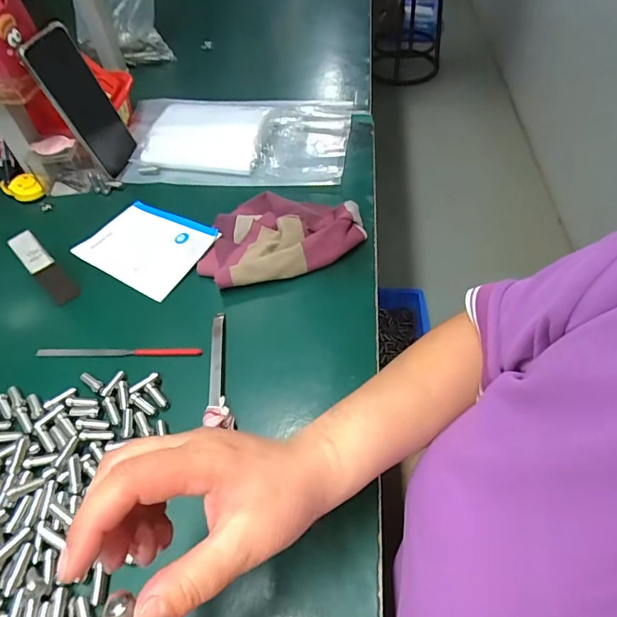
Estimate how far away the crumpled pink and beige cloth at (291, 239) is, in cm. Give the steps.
Edges: (197, 264), (367, 238)
Actual size across the view ≈ 18.4 cm
Size in pixels = sqrt((367 - 197)^2 + (264 - 238)^2) = 172 px
Focal length ≈ 450 px
Distance = focal length * actual size / size in pixels = 450 * 18.4 / 172 = 48.1 cm
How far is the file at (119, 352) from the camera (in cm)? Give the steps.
Edges: (36, 352), (203, 352)
Actual size across the view ≈ 15.6 cm
Size in pixels = 203 - 36 = 167 px
Distance = focal length * actual size / size in pixels = 450 * 15.6 / 167 = 42.0 cm
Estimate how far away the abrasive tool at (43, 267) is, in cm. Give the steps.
Edges: (15, 235), (71, 300)
Actual size across the view ≈ 8.8 cm
Size in pixels = sqrt((71 - 15)^2 + (300 - 235)^2) = 86 px
Distance = focal length * actual size / size in pixels = 450 * 8.8 / 86 = 46.0 cm
